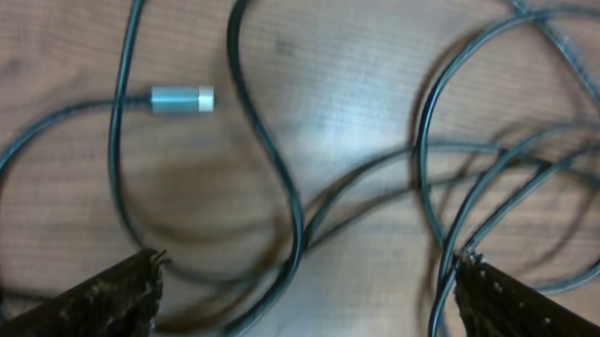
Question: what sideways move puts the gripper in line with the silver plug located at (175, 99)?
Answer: 0.07 m left or so.

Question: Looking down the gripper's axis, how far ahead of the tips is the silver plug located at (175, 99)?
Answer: Approx. 0.09 m.

